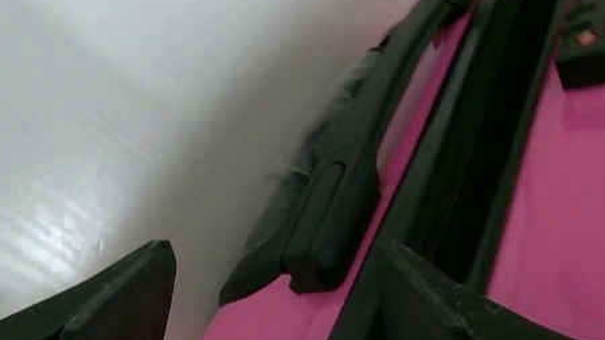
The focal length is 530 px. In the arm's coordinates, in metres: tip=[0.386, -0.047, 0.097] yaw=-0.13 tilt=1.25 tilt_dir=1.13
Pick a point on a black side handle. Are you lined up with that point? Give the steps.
Black side handle: at (358, 159)
Going straight down, the gripper lands at: (126, 272)
Error right in the picture ~ 0.044 m
Error up in the picture ~ 0.037 m
Picture right, in the arm's axes = (cos(yaw), sin(yaw)) = (cos(-0.13), sin(-0.13)) = (0.992, -0.130)
Picture up, in the arm's axes = (-sin(yaw), cos(yaw)) = (0.130, 0.992)
Move = error right * picture right + error up * picture up = 0.044 * (0.992, -0.130) + 0.037 * (0.130, 0.992) = (0.048, 0.031) m
New position = tip + move = (0.386, -0.047) + (0.048, 0.031) = (0.434, -0.016) m
Length of the move = sqrt(0.048**2 + 0.031**2) = 0.057 m
Lined up (within 0.02 m)? 0.057 >= 0.02, so no
